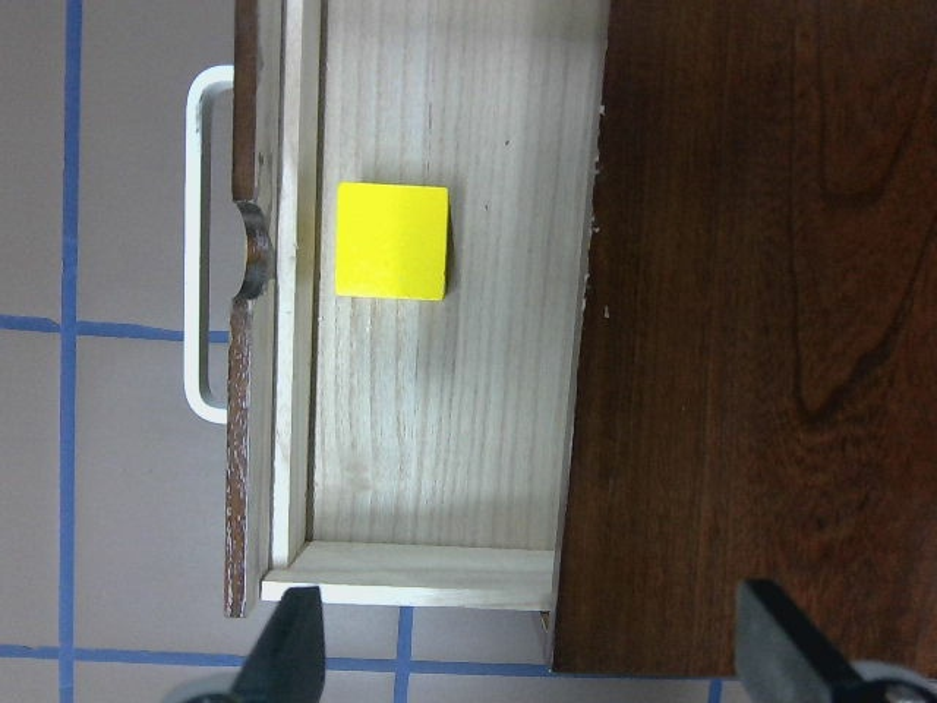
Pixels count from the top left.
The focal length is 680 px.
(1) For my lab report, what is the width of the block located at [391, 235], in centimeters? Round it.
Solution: ~5 centimeters.
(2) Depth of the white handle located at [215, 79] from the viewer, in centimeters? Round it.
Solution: ~30 centimeters.
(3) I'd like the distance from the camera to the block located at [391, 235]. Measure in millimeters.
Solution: ~295 millimeters.
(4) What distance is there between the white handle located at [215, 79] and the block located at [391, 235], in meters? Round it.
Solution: ~0.11 meters.
